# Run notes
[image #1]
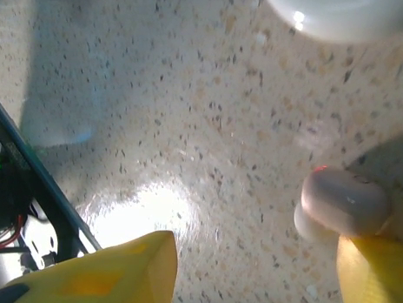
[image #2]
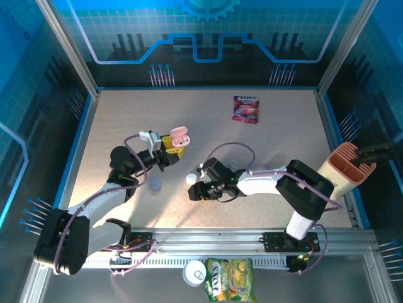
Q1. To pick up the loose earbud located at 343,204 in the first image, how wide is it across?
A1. about 0.6 inches

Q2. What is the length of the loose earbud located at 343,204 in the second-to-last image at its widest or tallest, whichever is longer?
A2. about 0.9 inches

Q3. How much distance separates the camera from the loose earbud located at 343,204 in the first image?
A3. about 3.2 inches

